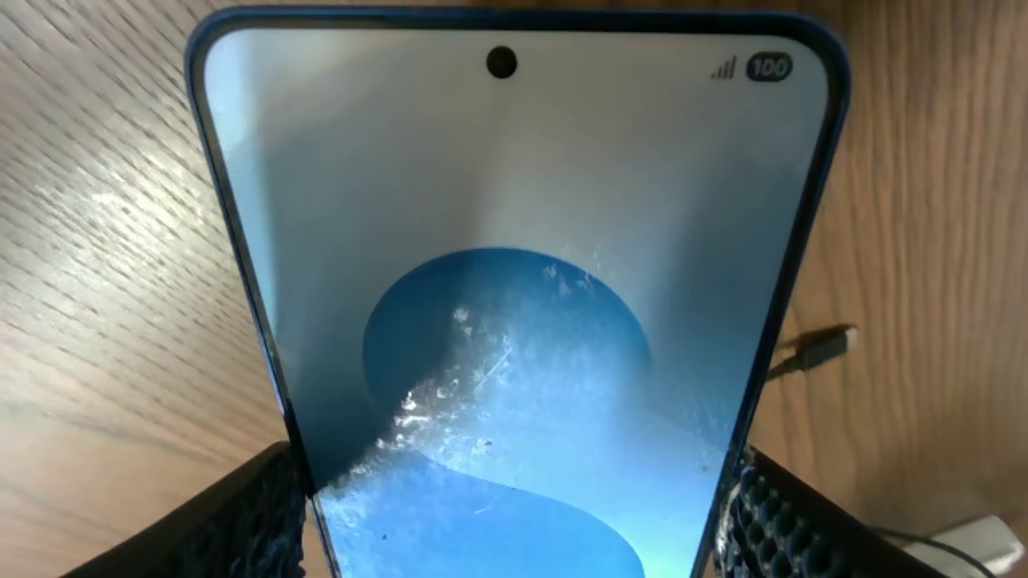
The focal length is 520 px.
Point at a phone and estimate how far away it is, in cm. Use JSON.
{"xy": [519, 183], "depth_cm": 6.3}
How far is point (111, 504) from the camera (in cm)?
22.3
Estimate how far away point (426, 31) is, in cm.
5.6
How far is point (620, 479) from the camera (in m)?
0.085
